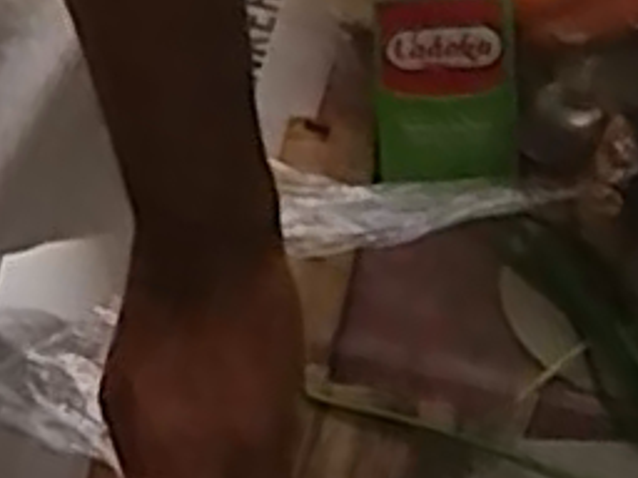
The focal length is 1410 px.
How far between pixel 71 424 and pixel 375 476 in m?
0.139

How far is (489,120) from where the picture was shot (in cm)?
65.0

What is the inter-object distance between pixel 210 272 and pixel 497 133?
188 mm

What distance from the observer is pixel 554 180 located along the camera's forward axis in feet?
2.120

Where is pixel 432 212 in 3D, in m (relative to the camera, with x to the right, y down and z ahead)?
(0.052, -0.012, 0.641)

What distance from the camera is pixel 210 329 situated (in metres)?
0.516

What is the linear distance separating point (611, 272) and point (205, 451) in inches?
9.26

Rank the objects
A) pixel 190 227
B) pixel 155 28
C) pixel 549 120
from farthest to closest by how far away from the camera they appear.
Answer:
1. pixel 549 120
2. pixel 190 227
3. pixel 155 28

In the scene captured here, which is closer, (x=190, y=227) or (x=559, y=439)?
(x=190, y=227)

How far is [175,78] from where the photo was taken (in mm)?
481

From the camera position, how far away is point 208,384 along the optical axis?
507mm

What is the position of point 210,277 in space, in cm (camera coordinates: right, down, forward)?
(-4.0, 1.4, 52.5)

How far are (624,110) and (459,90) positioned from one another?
0.079 m

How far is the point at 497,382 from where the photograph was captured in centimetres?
64.5

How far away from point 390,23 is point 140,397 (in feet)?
0.750

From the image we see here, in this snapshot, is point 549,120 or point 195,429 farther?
point 549,120

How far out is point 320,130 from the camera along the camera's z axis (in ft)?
2.186

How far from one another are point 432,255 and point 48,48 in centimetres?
20.3

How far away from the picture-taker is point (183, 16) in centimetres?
46.5

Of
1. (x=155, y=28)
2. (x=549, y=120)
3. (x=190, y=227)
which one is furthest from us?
(x=549, y=120)

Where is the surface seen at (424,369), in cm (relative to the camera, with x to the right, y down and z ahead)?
(4.9, 6.0, 64.9)

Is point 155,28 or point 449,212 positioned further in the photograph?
point 449,212

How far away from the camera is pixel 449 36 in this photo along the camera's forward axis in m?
0.645
